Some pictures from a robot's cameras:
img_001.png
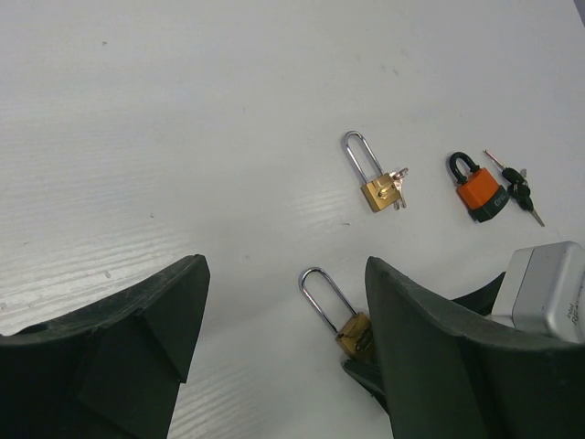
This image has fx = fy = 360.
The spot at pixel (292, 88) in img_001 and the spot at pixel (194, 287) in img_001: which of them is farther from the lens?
the spot at pixel (292, 88) in img_001
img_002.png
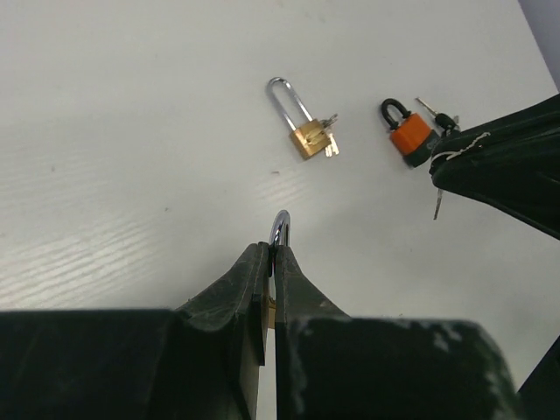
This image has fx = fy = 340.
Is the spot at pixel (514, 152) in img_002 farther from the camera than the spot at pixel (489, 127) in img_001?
no
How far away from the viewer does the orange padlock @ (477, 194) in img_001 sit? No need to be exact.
~35 cm
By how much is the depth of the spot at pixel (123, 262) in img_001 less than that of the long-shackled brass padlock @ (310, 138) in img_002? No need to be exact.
7 cm
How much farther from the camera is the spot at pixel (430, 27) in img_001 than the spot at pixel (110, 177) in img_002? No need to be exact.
19 cm
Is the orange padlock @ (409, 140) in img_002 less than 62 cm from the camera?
yes
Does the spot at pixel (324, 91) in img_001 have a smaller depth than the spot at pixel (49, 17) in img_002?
no
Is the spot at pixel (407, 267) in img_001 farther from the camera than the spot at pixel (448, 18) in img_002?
no
